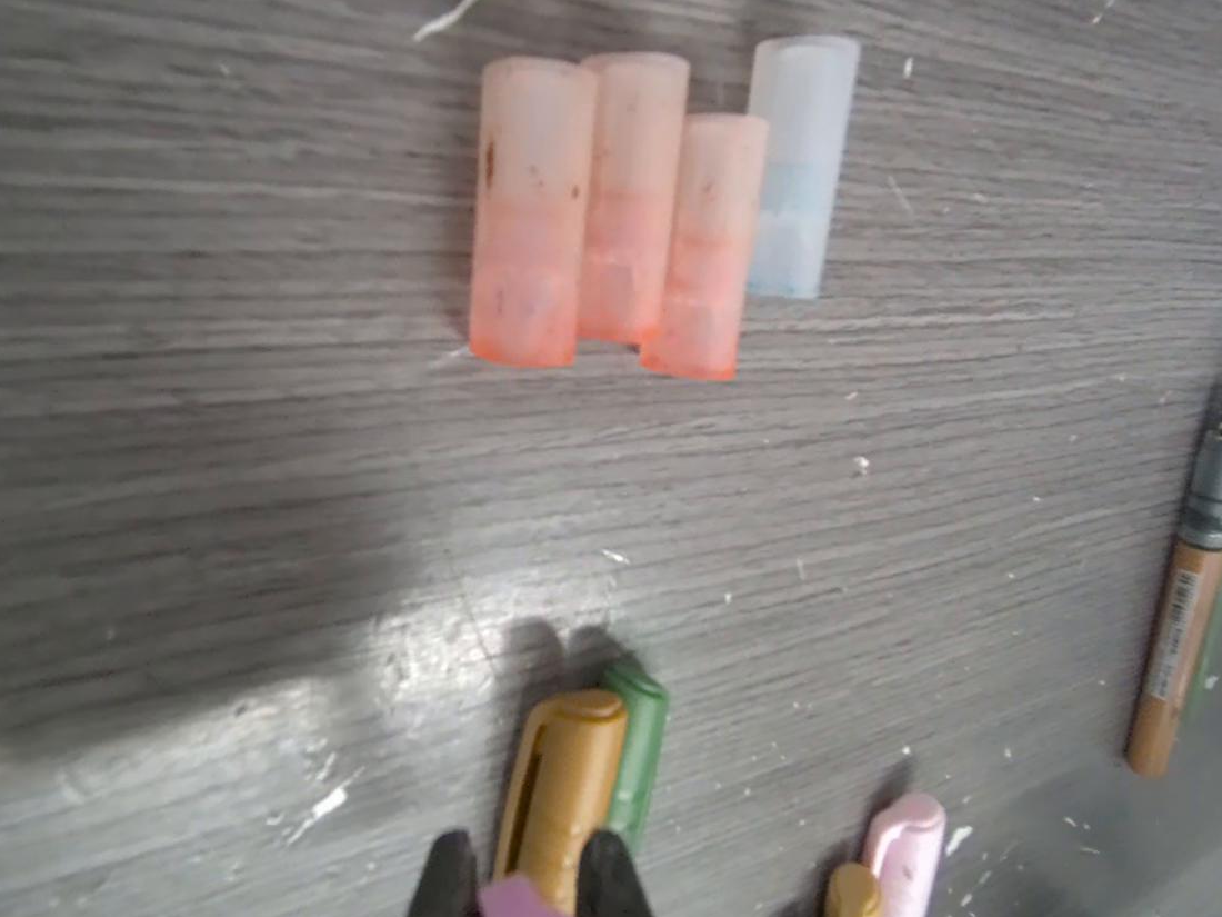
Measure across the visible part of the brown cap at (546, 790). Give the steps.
Real size ≈ 1.8 cm
Opposite edges: (510, 780), (608, 808)
Apparent size = √((608 - 510)² + (808 - 780)²) = 102 px
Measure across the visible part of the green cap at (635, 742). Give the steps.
Real size ≈ 3.5 cm
Opposite edges: (633, 662), (639, 847)
Apparent size = √((639 - 633)² + (847 - 662)²) = 185 px
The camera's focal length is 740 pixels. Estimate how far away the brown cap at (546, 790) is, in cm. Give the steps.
Depth = focal length · real size / apparent size = 740 · 1.8 / 102 = 13.1 cm
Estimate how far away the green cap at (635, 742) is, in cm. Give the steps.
Depth = focal length · real size / apparent size = 740 · 3.5 / 185 = 14.0 cm
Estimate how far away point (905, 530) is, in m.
0.169
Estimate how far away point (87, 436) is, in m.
0.092
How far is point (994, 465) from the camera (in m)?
0.178
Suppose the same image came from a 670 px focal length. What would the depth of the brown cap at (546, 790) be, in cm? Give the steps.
Depth = focal length · real size / apparent size = 670 · 1.8 / 102 = 11.8 cm
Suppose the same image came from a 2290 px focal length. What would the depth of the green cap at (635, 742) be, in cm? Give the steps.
Depth = focal length · real size / apparent size = 2290 · 3.5 / 185 = 43.3 cm
